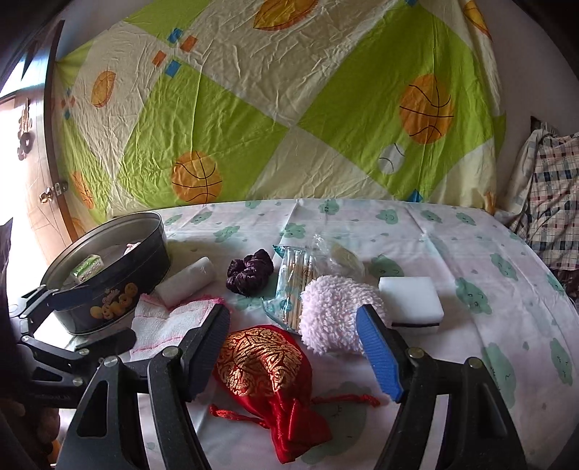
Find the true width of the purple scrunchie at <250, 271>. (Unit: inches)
2.2 in
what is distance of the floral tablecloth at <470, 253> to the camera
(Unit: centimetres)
26.0 cm
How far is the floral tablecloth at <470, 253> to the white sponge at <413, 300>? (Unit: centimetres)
19.2 cm
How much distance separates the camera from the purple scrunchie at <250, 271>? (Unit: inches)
9.3 in
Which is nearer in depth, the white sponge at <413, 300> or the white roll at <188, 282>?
The white sponge
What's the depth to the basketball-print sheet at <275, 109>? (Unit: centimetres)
38.1 cm
